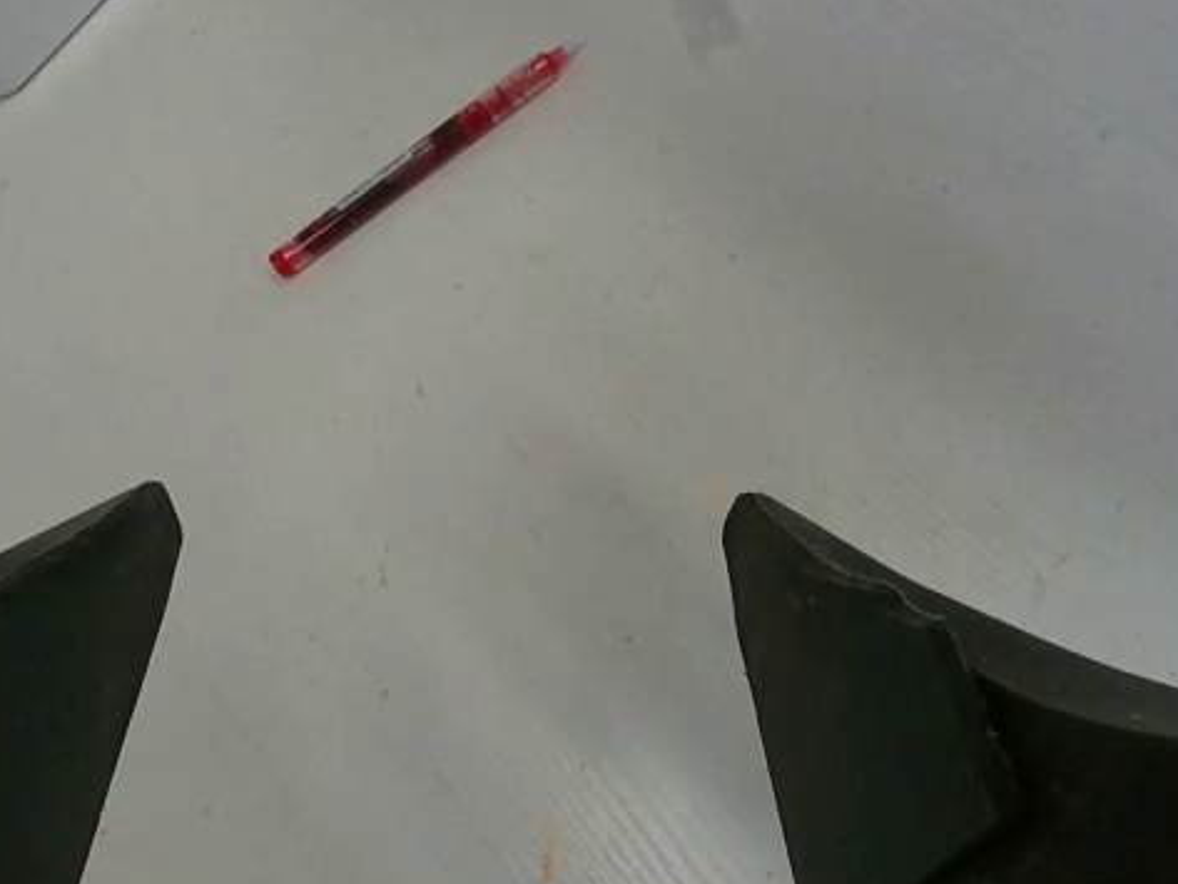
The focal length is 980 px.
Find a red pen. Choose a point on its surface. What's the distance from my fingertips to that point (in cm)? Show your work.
Where the fingertips would meet: pixel (447, 516), depth ≈ 14.9 cm
Red pen: pixel (529, 80), depth ≈ 30.8 cm
Ahead = object depth - fingertip depth = 30.8 - 14.9 = 15.9 cm
Right of the fingertips ≈ 1.9 cm
Down from the fingertips ≈ -12.0 cm
Straight-line distance = √(ahead² + right² + down²) = √(15.9² + 1.9² + (-12.0)²) = 20.0 cm
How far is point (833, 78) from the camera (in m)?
0.28
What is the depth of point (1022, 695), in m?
0.08
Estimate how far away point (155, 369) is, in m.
0.33
